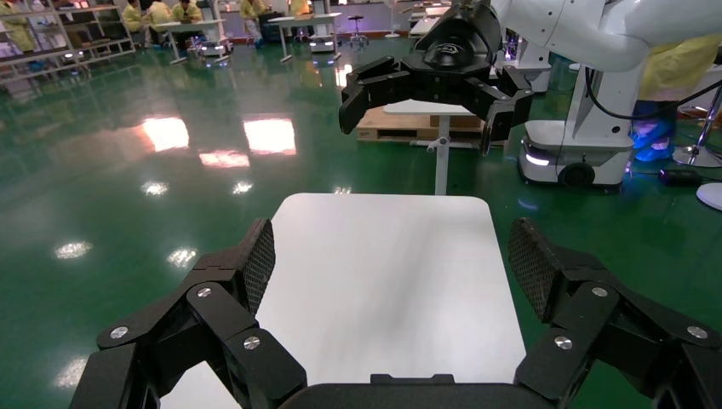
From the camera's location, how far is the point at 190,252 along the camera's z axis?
6.084 feet

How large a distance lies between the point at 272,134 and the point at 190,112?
0.987m

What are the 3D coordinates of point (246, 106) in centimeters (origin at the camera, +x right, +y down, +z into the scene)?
(-110.7, -98.7, 354.3)

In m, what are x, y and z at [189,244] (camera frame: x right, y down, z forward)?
(-0.889, 0.181, 1.903)

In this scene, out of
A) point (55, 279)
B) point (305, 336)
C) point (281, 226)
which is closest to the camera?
point (305, 336)

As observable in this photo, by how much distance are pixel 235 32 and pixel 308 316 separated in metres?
5.704

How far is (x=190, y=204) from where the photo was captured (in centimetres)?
220.1

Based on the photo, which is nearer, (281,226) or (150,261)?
(281,226)

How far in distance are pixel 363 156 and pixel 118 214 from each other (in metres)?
1.581

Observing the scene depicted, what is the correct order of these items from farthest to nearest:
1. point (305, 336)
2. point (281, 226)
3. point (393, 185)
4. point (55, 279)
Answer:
point (393, 185)
point (55, 279)
point (281, 226)
point (305, 336)

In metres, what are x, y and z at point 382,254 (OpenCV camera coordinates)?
(0.047, 0.102, 0.838)

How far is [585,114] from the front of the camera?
1863 mm

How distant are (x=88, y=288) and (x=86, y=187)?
3.302 feet

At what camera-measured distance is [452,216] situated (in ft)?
3.145

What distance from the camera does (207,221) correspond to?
206.4 cm

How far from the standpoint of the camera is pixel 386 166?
257.3 centimetres

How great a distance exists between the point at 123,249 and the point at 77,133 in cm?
183.9

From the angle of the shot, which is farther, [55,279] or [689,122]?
[689,122]

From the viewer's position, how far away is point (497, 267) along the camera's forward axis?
0.809 meters

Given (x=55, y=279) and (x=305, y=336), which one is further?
(x=55, y=279)

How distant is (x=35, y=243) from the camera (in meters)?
1.916

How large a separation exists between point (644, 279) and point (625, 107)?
85.3 cm

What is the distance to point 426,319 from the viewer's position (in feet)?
2.262
